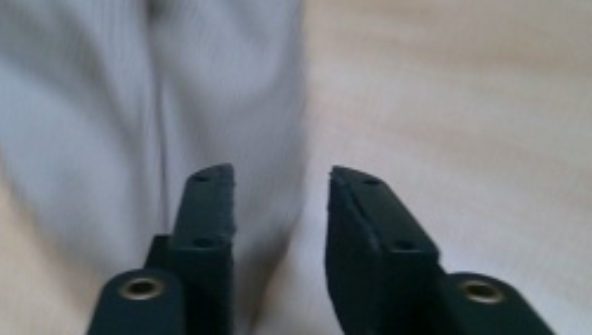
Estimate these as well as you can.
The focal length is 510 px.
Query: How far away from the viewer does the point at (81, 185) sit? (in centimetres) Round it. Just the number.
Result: 12
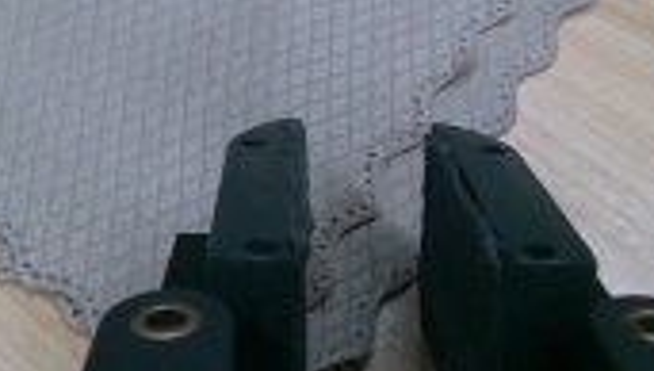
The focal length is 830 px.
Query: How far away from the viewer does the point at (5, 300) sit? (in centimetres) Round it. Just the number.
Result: 11
